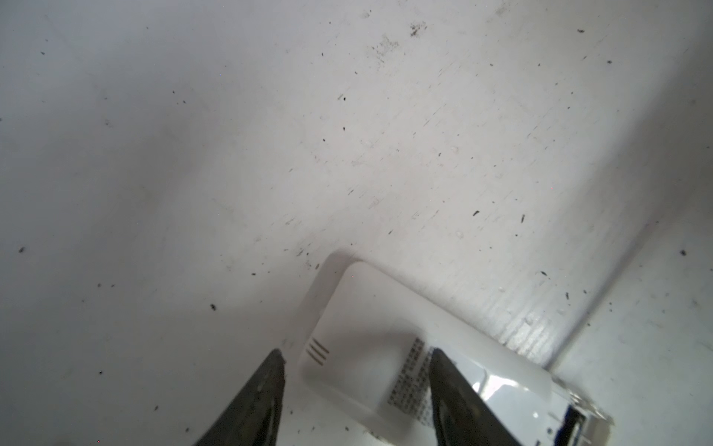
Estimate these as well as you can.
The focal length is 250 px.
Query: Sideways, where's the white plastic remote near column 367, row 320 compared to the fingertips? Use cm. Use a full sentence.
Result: Taken left-right from the claw, the white plastic remote near column 367, row 320 is located 0.6 cm to the right.
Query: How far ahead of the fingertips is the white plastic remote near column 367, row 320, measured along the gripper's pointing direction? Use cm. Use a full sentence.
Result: Along where the gripper points, the separation between its tips and the white plastic remote near column 367, row 320 is 1.3 cm.
